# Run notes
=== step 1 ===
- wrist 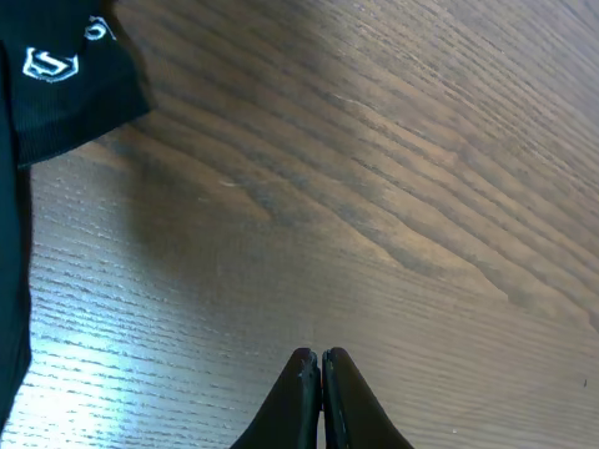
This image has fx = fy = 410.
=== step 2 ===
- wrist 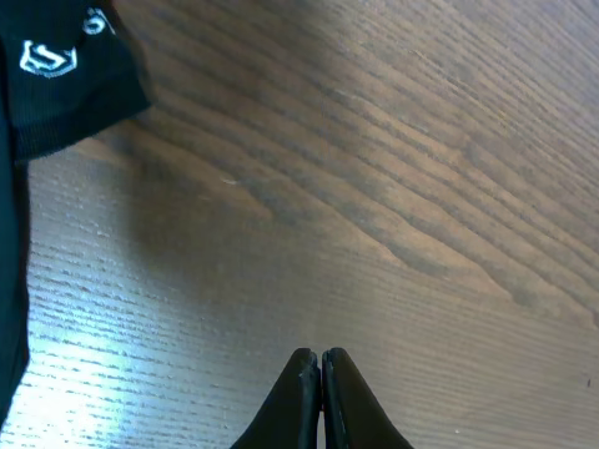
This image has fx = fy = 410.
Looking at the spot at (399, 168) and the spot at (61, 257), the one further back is the spot at (399, 168).
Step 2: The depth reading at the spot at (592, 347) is 27.2 centimeters.
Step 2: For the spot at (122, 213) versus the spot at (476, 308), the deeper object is the spot at (476, 308).
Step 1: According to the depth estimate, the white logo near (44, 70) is 14.8 centimeters from the camera.
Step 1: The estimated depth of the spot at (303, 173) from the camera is 19.5 centimeters.
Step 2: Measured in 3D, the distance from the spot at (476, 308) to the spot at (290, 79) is 16.6 centimeters.
